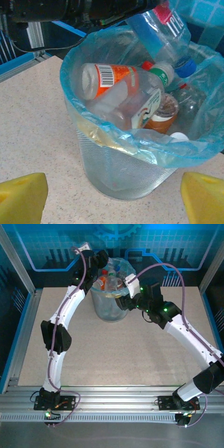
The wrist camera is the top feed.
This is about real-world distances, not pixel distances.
- Report the point-to-point distance between the point at (176, 114) and the point at (187, 152).
- approx. 10.9 cm
- How far apart, point to point, are the point at (199, 120) and the point at (180, 197)?
- approx. 24.8 cm
- Estimate how far from the lens the point at (176, 114) is.
- approx. 28.3 cm
- So how far away from us is the point at (180, 197) in this picture?
- approx. 43.2 cm
- How far away from the viewer does the point at (199, 120) sit?
- approx. 27.8 cm
- Compute the depth difference, the point at (163, 50) minus the point at (82, 104).
- approx. 6.8 cm
- The point at (187, 152) vs the point at (168, 60): is the first one nearer the camera? Reply YES or NO.
- YES
